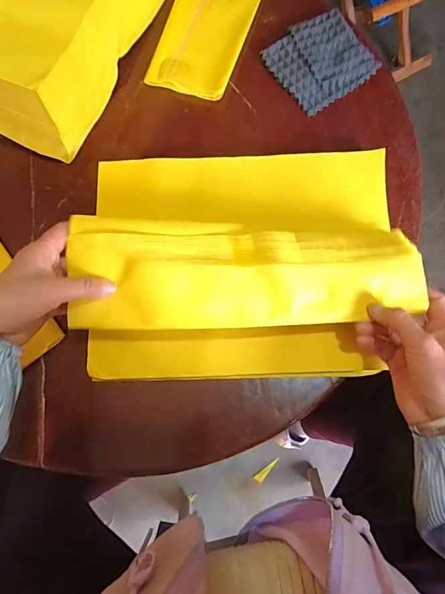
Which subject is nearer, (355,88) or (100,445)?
(100,445)

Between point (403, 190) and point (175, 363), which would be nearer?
point (175, 363)

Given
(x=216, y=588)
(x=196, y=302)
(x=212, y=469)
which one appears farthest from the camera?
(x=212, y=469)

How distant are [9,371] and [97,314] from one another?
89 millimetres

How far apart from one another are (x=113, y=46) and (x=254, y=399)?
0.464m

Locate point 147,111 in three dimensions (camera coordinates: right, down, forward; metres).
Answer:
(-0.104, -0.255, 0.515)

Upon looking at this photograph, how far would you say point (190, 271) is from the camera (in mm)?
360

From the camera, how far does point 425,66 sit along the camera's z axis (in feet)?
3.554

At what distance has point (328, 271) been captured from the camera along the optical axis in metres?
0.377

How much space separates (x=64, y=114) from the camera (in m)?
0.424

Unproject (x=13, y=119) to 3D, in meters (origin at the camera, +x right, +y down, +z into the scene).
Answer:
(-0.252, -0.214, 0.451)

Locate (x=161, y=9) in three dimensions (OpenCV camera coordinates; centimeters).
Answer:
(-8.8, -41.3, 53.8)

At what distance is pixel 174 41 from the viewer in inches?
20.47

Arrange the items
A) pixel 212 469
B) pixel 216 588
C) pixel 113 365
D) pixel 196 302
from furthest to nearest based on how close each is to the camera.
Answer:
pixel 212 469 → pixel 113 365 → pixel 196 302 → pixel 216 588

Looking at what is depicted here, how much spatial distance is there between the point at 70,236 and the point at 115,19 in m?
0.278

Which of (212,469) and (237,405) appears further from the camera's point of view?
(212,469)

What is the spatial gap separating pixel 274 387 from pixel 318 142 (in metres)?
0.323

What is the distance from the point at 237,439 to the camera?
0.428 m

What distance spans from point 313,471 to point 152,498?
0.379 meters

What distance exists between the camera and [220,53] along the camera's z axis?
1.673ft

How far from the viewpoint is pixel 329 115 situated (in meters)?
0.506

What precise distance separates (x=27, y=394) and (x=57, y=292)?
175mm

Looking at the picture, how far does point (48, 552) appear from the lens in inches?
17.20
